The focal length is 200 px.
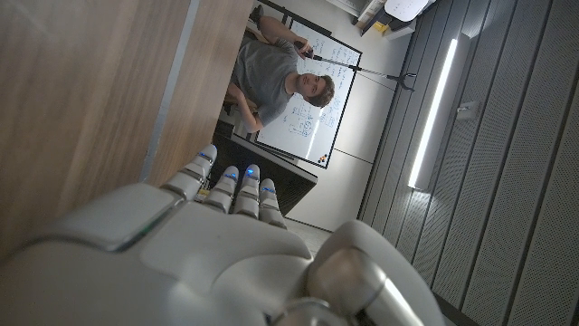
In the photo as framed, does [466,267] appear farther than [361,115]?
No

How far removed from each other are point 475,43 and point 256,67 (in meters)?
1.76

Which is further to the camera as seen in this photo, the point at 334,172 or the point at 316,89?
the point at 334,172

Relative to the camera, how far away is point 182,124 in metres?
0.26

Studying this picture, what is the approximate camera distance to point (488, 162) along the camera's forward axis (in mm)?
1287

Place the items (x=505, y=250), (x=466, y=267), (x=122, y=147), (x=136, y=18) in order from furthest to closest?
(x=466, y=267), (x=505, y=250), (x=122, y=147), (x=136, y=18)

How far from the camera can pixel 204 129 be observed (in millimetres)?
369

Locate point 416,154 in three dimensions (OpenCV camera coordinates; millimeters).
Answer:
(1200, -114, 1837)

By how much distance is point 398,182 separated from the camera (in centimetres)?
193.4

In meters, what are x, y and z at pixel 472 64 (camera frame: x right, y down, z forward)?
(1.466, -0.747, 1.572)

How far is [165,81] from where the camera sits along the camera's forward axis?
19.1 cm

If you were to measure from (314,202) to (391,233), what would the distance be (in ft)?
2.61

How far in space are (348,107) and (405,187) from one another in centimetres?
98.9

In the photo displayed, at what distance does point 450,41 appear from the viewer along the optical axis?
184.7 centimetres

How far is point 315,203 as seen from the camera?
226.5cm

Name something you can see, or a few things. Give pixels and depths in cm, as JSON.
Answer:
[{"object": "whiteboard", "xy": [304, 127], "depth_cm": 197.7}]

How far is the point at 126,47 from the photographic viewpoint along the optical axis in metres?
0.13

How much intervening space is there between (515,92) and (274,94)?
152.3 cm
